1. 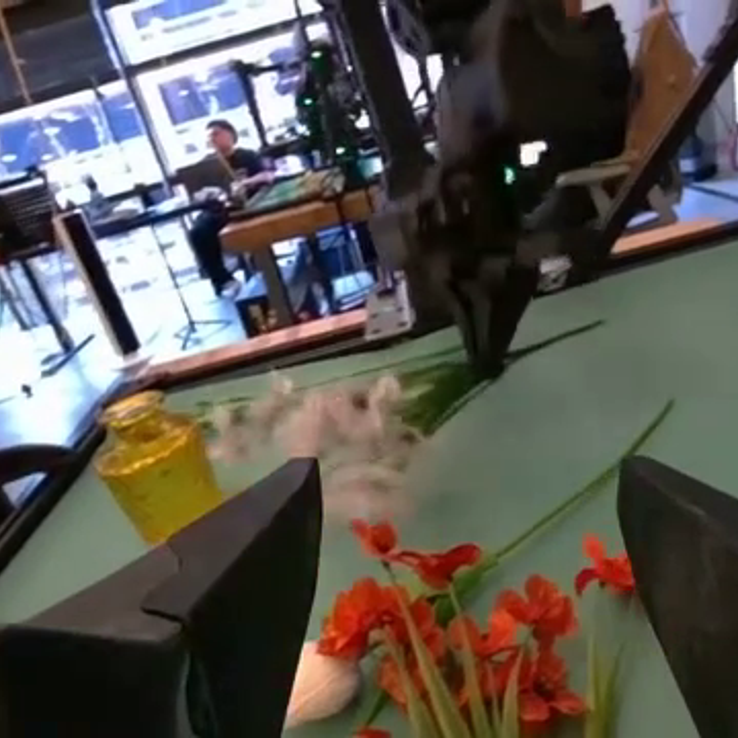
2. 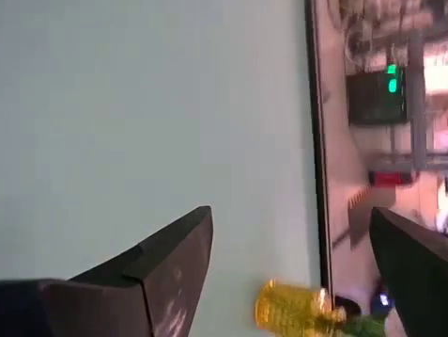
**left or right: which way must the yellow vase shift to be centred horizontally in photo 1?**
Right.

